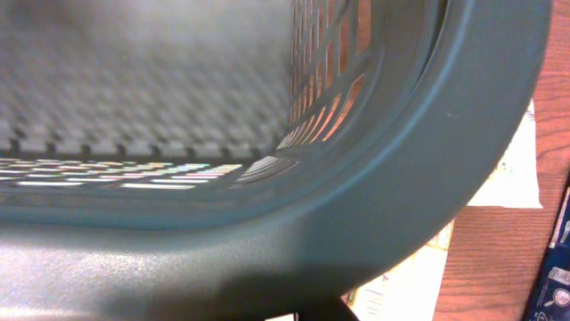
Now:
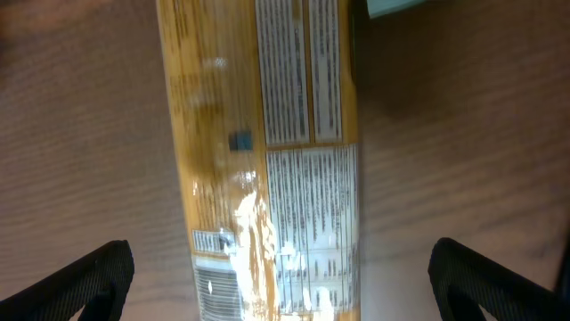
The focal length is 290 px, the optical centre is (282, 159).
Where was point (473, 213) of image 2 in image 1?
[482, 298]
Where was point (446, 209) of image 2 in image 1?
[471, 292]
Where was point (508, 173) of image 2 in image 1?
[499, 283]
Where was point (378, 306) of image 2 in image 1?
out of view
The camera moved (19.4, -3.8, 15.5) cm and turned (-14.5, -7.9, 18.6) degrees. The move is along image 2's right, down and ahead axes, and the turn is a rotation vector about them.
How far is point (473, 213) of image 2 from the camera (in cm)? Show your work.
In image 1: (482, 298)
Lens distortion: small
With the camera's turn undone = (482, 298) rotated by (14.5, 7.9, -18.6) degrees = (558, 149)
Disparity in x = 558 − 473 = 85 px
Pixels from centre = 558 − 282 = 276 px
Depth = (focal length × move right − pixels from centre × move ahead) ÷ disparity = (290 × 19.4 − 276 × 15.5) ÷ 85 = (5626 − 4278) ÷ 85 = 1348 ÷ 85 = 15.9 cm
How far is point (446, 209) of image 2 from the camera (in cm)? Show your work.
In image 1: (471, 292)
Lens distortion: small
With the camera's turn undone = (471, 292) rotated by (14.5, 7.9, -18.6) degrees = (544, 147)
Disparity in x = 544 − 446 = 98 px
Pixels from centre = 544 − 282 = 262 px
Depth = (focal length × move right − pixels from centre × move ahead) ÷ disparity = (290 × 19.4 − 262 × 15.5) ÷ 98 = (5626 − 4061) ÷ 98 = 1565 ÷ 98 = 16.0 cm
